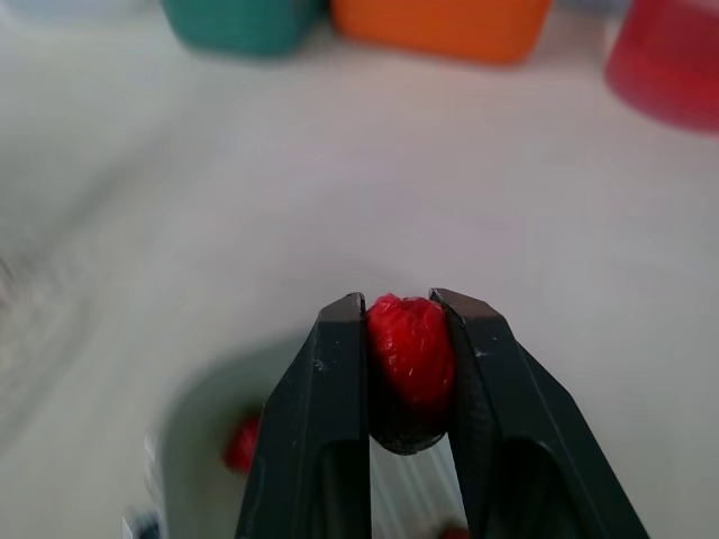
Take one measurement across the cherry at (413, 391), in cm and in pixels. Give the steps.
Real size ≈ 2.7 cm
Endpoints: (409, 298), (416, 451)
Size in the image = √((416 − 409)² + (451 − 298)²) = 153 px
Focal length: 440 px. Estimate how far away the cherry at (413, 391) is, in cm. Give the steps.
Depth = focal length × real size ÷ size in the image = 440 × 2.7 ÷ 153 = 7.8 cm
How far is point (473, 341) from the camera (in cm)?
6.9
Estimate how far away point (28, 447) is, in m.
0.23
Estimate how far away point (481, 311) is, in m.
0.08
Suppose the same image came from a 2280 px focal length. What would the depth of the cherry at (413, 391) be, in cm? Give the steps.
Depth = focal length × real size ÷ size in the image = 2280 × 2.7 ÷ 153 = 40.2 cm
